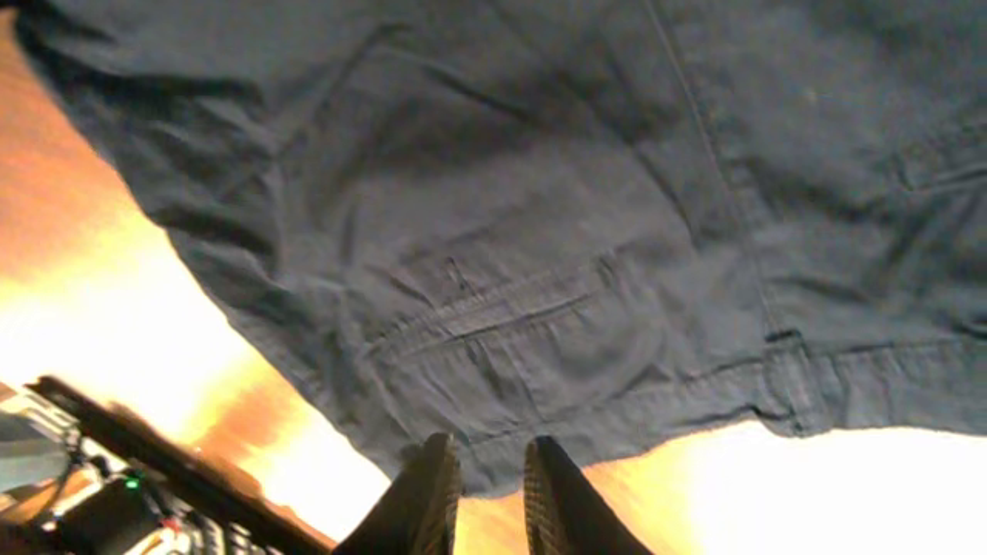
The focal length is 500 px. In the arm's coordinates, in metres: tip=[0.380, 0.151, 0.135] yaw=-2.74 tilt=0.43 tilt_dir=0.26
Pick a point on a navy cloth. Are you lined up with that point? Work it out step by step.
Navy cloth: at (591, 222)
Spot straight below the gripper: (628, 247)
Gap right in the image ≈ -0.017 m
Gap up in the image ≈ 0.009 m
Image right, in the arm's axes = (cos(yaw), sin(yaw)) = (cos(-2.74), sin(-2.74)) = (-0.920, -0.391)
Image up, in the arm's axes = (-sin(yaw), cos(yaw)) = (0.391, -0.920)
Move = gap right · image right + gap up · image up = -0.017 · (-0.920, -0.391) + 0.009 · (0.391, -0.920) = (0.019, -0.002) m
Target = tip + move = (0.380, 0.151) + (0.019, -0.002) = (0.399, 0.149) m
Distance to move = √(0.019² + (-0.002)²) = 0.019 m
Lined up (within 0.02 m)? 0.019 < 0.02, so yes
